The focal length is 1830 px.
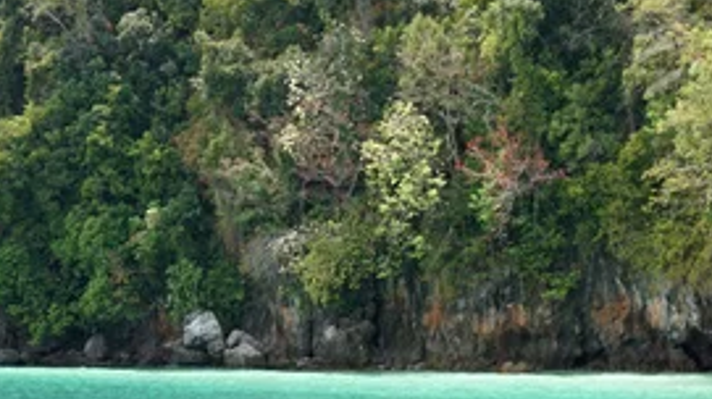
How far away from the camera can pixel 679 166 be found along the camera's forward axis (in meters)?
37.6

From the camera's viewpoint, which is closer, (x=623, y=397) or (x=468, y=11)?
(x=623, y=397)

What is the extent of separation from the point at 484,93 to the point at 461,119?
1167 mm

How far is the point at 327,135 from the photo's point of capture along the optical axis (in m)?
46.5

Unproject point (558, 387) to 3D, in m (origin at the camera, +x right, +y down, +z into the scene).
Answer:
(3.99, 3.71, 36.05)

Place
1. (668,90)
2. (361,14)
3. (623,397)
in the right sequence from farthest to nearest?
1. (361,14)
2. (668,90)
3. (623,397)

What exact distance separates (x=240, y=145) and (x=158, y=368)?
6.46m

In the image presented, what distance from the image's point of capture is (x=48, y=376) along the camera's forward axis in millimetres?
45309

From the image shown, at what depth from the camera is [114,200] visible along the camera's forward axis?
5239 centimetres

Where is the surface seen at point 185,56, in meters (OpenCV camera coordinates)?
(-4.88, -4.09, 52.45)

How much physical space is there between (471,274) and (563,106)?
4.75 meters

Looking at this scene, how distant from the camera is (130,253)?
50.9 metres

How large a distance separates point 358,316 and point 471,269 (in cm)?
401

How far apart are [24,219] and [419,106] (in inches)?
547

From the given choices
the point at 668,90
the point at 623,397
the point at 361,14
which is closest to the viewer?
the point at 623,397

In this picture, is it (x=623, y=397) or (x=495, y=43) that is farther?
(x=495, y=43)

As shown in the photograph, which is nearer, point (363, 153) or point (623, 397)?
point (623, 397)

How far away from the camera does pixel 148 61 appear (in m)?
53.1

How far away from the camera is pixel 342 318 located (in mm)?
47169

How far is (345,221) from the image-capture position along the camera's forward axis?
45.9 m

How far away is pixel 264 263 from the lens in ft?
158

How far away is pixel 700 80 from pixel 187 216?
1809cm

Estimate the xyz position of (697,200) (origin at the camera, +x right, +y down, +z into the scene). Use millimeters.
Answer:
(7159, 27, 38243)
